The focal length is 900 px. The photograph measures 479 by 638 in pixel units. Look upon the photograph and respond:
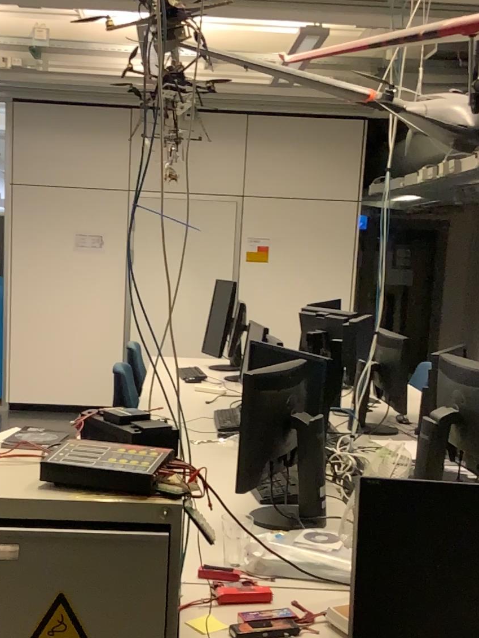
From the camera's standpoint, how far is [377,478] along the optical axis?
181cm

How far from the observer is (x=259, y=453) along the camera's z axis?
2.73 m

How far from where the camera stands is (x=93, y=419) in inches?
78.8

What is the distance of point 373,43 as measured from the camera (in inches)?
77.5

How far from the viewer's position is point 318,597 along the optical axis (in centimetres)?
214

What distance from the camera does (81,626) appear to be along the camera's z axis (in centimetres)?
155

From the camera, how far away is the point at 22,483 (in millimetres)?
1678

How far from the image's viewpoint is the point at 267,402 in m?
2.72

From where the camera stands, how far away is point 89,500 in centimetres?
160
